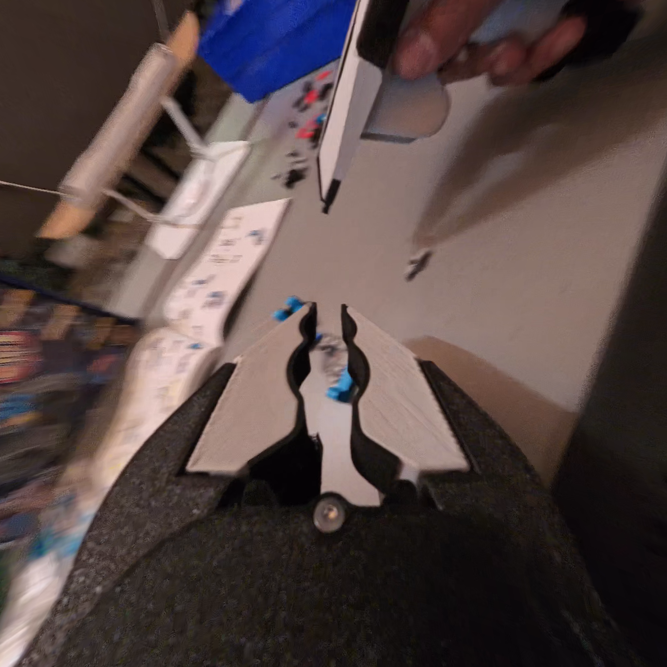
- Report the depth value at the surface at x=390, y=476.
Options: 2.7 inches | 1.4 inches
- 2.7 inches
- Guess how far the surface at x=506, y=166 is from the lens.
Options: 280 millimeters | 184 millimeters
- 184 millimeters
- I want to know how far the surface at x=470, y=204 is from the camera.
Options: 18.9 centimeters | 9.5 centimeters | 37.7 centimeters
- 18.9 centimeters
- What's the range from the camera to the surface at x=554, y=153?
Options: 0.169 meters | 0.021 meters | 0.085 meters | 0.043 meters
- 0.169 meters
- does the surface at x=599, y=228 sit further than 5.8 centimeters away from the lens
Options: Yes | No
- Yes
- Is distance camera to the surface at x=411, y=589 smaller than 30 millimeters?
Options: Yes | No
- No
